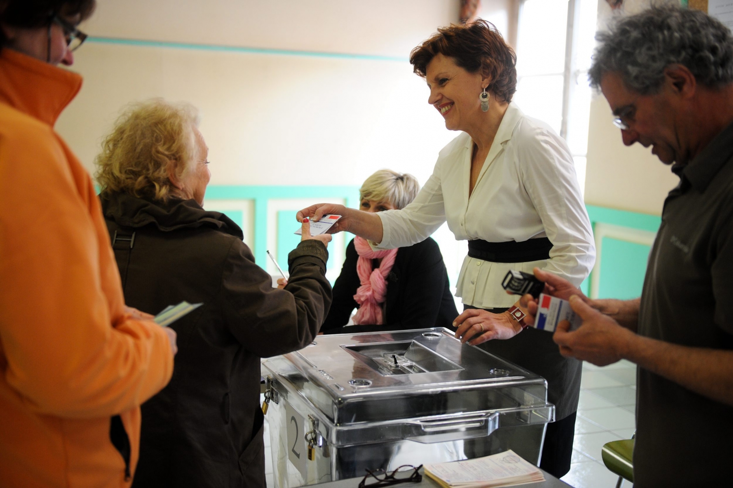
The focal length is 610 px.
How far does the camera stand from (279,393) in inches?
75.0

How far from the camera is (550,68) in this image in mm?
5164

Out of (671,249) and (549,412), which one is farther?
(549,412)

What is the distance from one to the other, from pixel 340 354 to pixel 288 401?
0.21 m

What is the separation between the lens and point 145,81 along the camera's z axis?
4613mm

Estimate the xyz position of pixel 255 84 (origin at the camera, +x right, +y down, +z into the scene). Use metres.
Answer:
(-0.89, -1.28, 4.86)

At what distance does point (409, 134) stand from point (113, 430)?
182 inches

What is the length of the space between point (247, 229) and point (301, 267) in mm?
3415

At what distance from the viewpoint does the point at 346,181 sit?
521 centimetres

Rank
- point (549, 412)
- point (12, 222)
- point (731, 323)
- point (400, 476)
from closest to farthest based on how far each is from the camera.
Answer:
point (12, 222) → point (731, 323) → point (400, 476) → point (549, 412)

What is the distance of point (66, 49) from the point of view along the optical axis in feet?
3.10

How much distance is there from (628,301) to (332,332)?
5.57ft

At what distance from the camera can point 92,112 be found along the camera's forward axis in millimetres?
4523

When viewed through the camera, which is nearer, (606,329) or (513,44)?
(606,329)

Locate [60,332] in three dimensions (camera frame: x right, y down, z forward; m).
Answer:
(-0.40, 0.12, 0.79)

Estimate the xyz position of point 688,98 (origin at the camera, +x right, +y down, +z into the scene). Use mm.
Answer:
(597, -270, 1126)

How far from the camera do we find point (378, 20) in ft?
16.7

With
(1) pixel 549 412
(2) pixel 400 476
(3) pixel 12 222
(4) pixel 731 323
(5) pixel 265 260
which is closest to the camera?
(3) pixel 12 222

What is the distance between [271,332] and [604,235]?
359 centimetres

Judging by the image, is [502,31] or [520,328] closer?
[520,328]

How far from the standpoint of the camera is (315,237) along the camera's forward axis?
1.78 m

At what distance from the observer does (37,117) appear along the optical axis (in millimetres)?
890

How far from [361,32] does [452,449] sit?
418 cm
